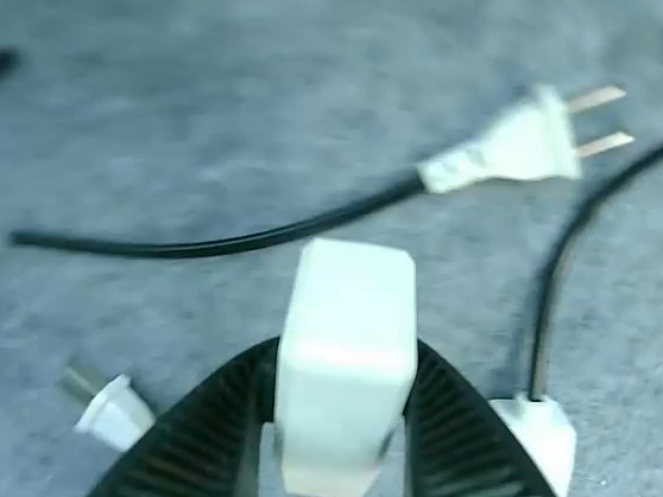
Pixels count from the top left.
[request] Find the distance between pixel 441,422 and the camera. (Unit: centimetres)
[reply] about 9.6 centimeters
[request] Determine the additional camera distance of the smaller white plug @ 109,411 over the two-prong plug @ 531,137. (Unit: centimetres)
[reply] about 4.9 centimeters
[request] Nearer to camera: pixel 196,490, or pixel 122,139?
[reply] pixel 196,490
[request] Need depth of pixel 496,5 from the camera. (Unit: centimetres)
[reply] about 12.7 centimeters
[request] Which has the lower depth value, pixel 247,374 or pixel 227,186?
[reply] pixel 247,374
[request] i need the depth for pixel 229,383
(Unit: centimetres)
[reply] about 10.6 centimeters
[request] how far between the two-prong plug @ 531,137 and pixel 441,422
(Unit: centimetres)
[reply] about 7.9 centimeters
